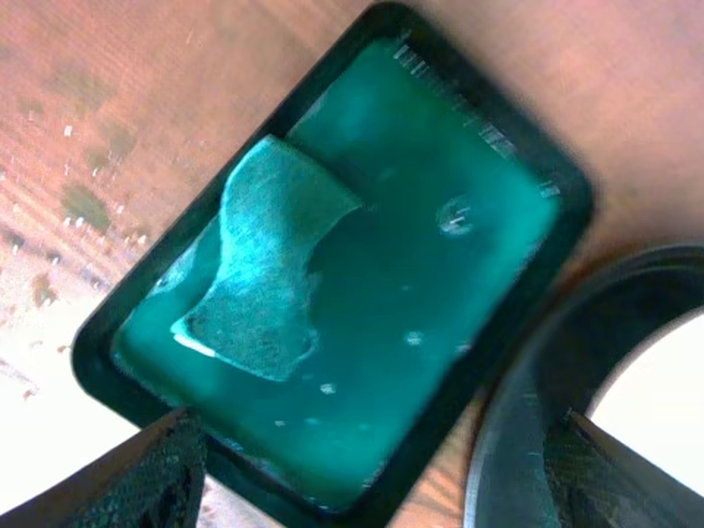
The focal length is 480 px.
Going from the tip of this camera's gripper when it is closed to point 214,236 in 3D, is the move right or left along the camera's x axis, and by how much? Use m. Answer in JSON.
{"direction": "left", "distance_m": 0.081}

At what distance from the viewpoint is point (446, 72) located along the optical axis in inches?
11.66

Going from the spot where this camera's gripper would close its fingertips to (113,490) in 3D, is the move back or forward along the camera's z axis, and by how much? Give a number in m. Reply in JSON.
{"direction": "back", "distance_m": 0.029}

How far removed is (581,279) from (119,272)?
0.30m

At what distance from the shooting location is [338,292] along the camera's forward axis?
0.954 feet

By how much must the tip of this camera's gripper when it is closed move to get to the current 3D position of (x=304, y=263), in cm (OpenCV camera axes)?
(-3.1, -3.4, 18.4)

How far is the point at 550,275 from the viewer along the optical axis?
288 mm

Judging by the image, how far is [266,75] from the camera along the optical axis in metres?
0.29

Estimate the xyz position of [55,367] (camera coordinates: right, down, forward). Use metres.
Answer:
(-0.157, 0.055, 0.259)

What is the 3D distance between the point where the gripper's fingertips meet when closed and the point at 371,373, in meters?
0.20

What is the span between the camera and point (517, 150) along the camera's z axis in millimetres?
310

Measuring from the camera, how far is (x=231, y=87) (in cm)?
28.4

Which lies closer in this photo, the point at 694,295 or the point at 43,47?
the point at 43,47

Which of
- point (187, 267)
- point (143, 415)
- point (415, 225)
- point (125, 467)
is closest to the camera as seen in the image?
point (125, 467)

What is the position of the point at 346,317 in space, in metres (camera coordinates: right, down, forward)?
(-0.003, 0.033, 0.291)

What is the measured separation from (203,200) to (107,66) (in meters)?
0.09

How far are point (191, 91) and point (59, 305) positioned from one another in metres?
0.14

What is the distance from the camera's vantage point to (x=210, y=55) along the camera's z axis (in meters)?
0.28

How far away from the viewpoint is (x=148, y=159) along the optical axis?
0.27m

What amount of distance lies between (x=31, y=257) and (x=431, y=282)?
22.6 cm

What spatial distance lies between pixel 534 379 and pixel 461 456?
0.07 m

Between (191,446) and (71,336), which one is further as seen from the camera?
(71,336)

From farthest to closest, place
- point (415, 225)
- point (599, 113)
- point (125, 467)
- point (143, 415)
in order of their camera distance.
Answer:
point (599, 113) → point (415, 225) → point (143, 415) → point (125, 467)

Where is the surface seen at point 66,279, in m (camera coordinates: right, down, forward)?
(-0.153, 0.008, 0.262)

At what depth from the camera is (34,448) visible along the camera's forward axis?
256 millimetres

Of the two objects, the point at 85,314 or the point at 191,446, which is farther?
the point at 85,314

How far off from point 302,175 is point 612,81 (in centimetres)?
24.9
